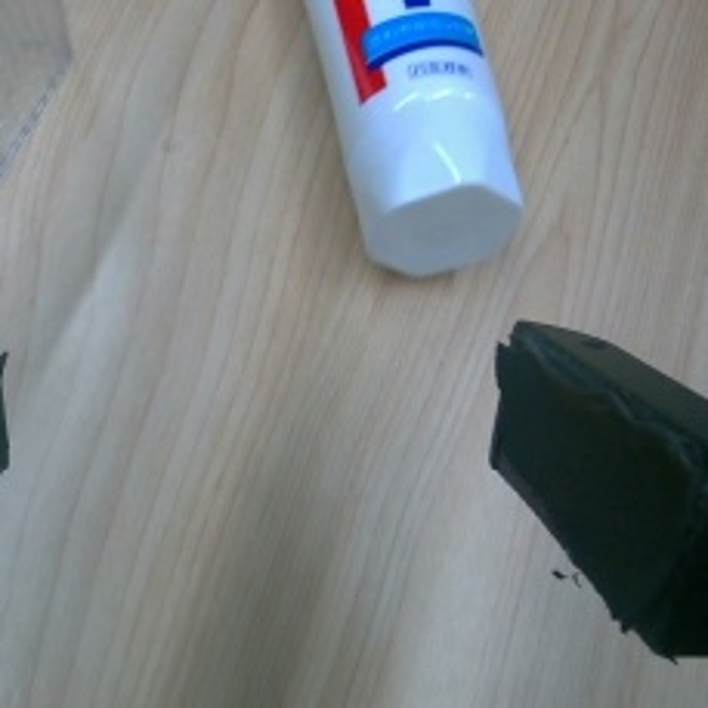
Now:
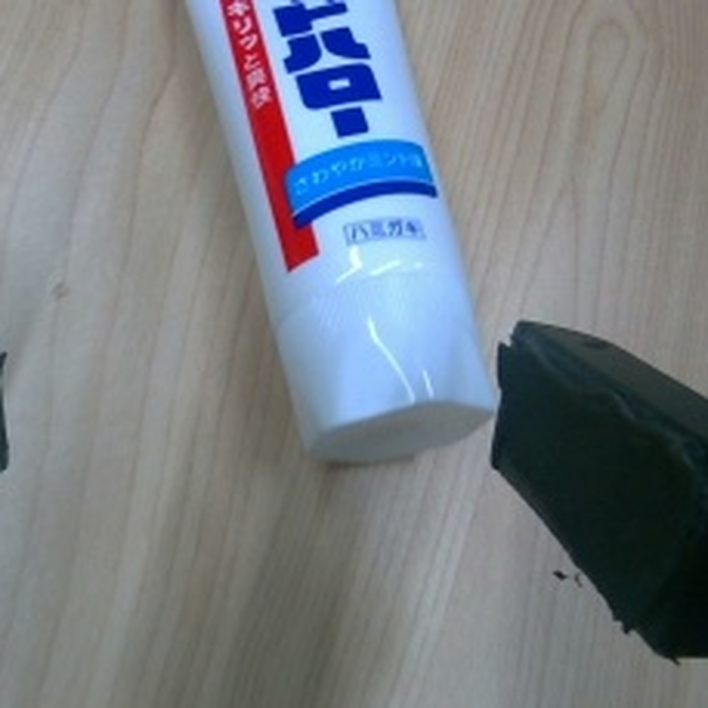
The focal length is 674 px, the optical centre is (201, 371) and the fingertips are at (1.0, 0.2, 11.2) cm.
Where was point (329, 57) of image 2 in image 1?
out of view
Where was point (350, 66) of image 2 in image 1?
out of view
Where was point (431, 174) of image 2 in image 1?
[480, 44]
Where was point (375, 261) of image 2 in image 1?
[432, 89]
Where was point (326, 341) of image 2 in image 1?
[388, 149]
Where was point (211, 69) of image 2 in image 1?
out of view
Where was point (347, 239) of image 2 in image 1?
[410, 74]
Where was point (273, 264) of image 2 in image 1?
[348, 101]
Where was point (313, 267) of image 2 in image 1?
[382, 97]
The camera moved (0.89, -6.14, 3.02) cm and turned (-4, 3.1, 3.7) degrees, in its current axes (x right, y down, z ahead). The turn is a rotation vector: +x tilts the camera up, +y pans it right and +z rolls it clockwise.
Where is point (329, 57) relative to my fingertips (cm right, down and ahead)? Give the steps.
Same point in image 1: out of view, so can't triangulate
Depth by eye ≈ 15.0 cm
Right of the camera = (x - centre x) * depth / focal length = (329 - 201) * 15.0 / 674 = 2.8 cm
Down from the camera = (y - centre y) * depth / focal length = (57 - 371) * 15.0 / 674 = -7.0 cm
Offset = (right, down, depth) - fingertips = (2.8, -7.0, 15.0) - (1.0, 0.2, 11.2) = (1.8, -7.2, 3.8) cm
Between the fingers? no
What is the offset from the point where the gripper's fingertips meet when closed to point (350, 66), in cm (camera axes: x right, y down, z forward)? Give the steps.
Same point in image 1: out of view, so can't triangulate
Depth by eye ≈ 14.7 cm
Right of the camera = (x - centre x) * depth / focal length = (350 - 201) * 14.7 / 674 = 3.2 cm
Down from the camera = (y - centre y) * depth / focal length = (66 - 371) * 14.7 / 674 = -6.7 cm
Offset = (right, down, depth) - fingertips = (3.2, -6.7, 14.7) - (1.0, 0.2, 11.2) = (2.2, -6.9, 3.5) cm
Between the fingers? no
